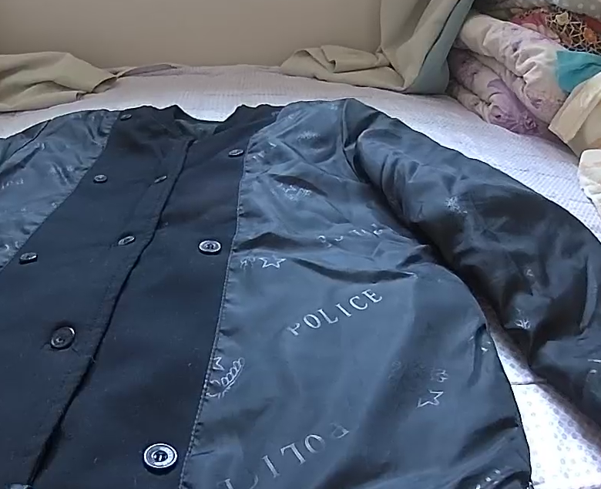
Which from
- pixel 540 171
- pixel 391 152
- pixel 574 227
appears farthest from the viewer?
pixel 540 171

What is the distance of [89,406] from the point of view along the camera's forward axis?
19.6cm

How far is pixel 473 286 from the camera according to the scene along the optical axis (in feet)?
0.977

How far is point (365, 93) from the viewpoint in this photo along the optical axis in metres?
0.844

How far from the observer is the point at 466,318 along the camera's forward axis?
25.3 centimetres

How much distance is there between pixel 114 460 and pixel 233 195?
243 mm

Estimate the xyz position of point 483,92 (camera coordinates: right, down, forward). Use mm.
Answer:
(332, -290, 793)

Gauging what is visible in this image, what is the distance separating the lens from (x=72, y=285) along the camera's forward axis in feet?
0.927

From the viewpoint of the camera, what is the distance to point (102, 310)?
260 mm

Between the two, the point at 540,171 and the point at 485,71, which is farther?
the point at 485,71

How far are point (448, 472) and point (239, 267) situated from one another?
182 mm

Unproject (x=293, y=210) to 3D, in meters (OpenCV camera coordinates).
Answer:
(-0.005, -0.025, 0.355)

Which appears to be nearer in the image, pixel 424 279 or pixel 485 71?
pixel 424 279

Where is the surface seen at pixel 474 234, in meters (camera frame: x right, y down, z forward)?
(0.117, -0.011, 0.308)

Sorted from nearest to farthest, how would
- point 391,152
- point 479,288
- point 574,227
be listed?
point 479,288 → point 574,227 → point 391,152

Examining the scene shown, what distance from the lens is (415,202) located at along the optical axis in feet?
1.126

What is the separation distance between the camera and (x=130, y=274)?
297 millimetres

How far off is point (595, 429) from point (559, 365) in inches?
1.69

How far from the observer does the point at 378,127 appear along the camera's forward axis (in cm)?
49.6

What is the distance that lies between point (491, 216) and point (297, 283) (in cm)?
15.4

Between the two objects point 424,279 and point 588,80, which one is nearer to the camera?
point 424,279

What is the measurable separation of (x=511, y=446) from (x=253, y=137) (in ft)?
1.225

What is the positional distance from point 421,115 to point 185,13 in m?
0.579
